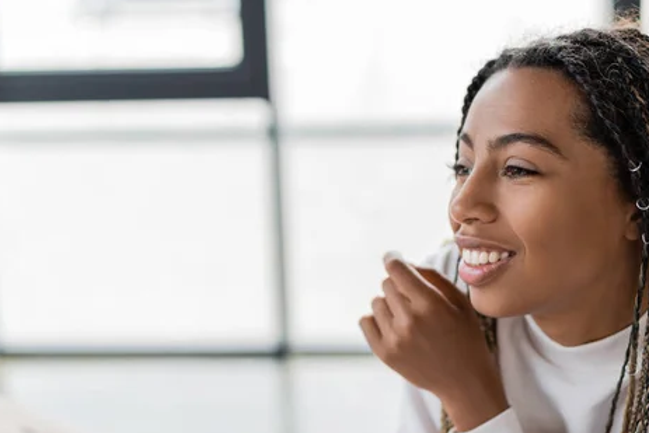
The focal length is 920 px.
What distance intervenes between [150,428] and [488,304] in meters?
1.73

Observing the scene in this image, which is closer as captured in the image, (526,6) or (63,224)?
(526,6)

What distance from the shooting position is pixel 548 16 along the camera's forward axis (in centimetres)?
285

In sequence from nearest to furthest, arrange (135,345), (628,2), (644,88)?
(644,88)
(628,2)
(135,345)

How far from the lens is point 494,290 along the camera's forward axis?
1.00 m

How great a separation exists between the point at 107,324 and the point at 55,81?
881 mm

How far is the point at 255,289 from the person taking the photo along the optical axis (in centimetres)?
334

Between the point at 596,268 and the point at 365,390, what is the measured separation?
1842 millimetres

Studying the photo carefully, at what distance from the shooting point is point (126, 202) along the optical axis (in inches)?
133

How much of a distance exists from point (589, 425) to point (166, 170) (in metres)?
2.43

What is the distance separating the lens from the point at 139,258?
11.2ft

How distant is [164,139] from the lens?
3209 mm

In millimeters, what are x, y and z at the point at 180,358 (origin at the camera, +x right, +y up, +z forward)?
(-486, -477, 3097)

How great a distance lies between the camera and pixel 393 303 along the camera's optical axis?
41.8 inches

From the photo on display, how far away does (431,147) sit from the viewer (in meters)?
3.23

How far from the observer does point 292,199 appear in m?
3.05

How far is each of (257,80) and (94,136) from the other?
2.32 ft

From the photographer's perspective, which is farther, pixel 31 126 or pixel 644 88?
pixel 31 126

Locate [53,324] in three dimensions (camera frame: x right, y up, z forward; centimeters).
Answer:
(-96, -39, 330)

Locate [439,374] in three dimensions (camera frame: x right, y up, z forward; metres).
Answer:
(0.13, -0.18, 1.03)

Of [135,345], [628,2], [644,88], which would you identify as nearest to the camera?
[644,88]

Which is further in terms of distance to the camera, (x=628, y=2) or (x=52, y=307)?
(x=52, y=307)

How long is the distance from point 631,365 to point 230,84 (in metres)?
2.04
